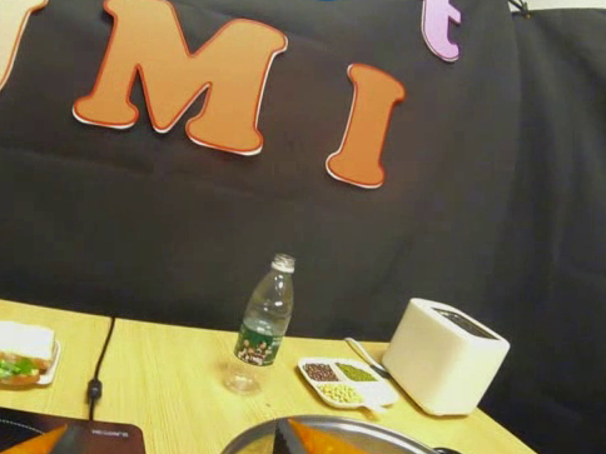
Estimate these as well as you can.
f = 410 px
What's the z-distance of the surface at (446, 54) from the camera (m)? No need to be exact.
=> 0.91 m from the camera.
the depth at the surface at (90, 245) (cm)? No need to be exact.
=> About 64 cm from the camera.
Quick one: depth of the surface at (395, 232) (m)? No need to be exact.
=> Roughly 0.92 m from the viewpoint.
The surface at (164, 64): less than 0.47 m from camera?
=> no
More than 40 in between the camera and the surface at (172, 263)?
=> no
